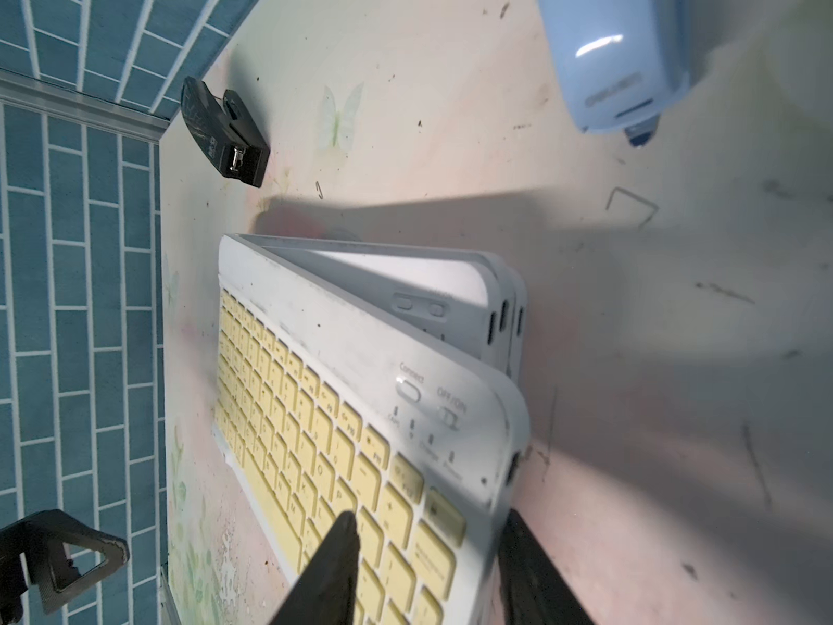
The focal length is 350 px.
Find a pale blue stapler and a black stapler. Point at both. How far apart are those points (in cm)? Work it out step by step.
Pale blue stapler: at (611, 65), depth ≈ 7.5 cm
Black stapler: at (225, 133), depth ≈ 25.0 cm
Gap across the image ≈ 19.4 cm
Depth gap = 25.0 - 7.5 = 17.5 cm
Total distance = √(gap across the image² + depth gap²) = √(19.4² + 17.5²) = 26.1 cm
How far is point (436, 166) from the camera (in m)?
0.146
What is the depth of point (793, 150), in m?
0.075
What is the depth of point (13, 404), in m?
0.499
